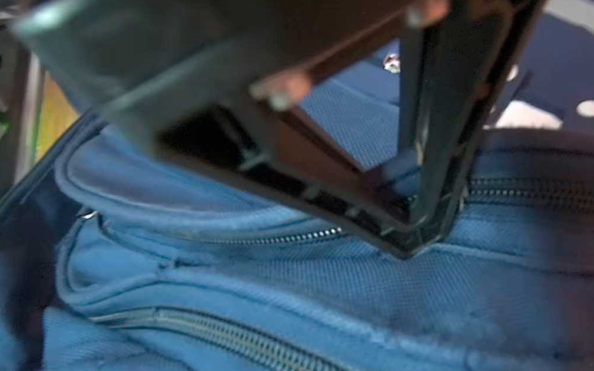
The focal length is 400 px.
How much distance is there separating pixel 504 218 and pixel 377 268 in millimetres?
41

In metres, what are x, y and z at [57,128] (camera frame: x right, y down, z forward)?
(-0.186, -0.039, 0.364)

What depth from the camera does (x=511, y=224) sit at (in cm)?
10.9

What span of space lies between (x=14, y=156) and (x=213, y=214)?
0.290 meters

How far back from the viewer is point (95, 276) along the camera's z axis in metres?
0.158

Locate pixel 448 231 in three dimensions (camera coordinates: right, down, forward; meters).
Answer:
(0.044, 0.012, 0.109)

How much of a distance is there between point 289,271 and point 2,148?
0.325 m

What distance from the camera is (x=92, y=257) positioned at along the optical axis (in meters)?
0.162

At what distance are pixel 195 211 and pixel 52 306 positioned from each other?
7.7 centimetres

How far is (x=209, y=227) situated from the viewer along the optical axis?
0.130 meters

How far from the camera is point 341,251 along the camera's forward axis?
0.119 m

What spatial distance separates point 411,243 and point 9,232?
19.6cm

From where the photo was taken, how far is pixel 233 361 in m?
0.113

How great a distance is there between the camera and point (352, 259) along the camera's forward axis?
0.117m

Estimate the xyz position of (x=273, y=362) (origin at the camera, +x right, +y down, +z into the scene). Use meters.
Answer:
(-0.006, 0.046, 0.108)

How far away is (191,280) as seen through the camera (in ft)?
0.437

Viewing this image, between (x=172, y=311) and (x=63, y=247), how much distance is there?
0.080 m

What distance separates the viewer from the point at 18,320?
18.0 centimetres
